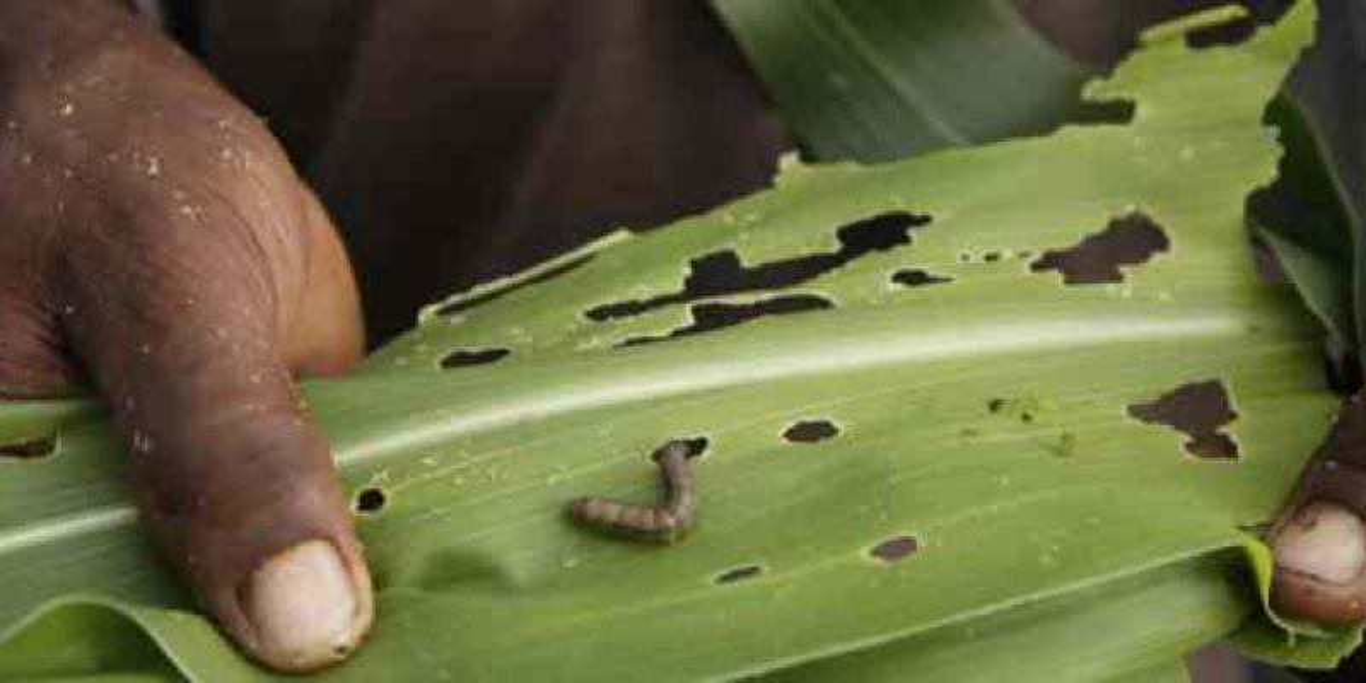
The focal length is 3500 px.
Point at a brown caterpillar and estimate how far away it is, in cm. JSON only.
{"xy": [642, 514], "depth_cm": 46.7}
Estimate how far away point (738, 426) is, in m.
0.493
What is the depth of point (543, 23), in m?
0.572
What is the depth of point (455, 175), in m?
0.602
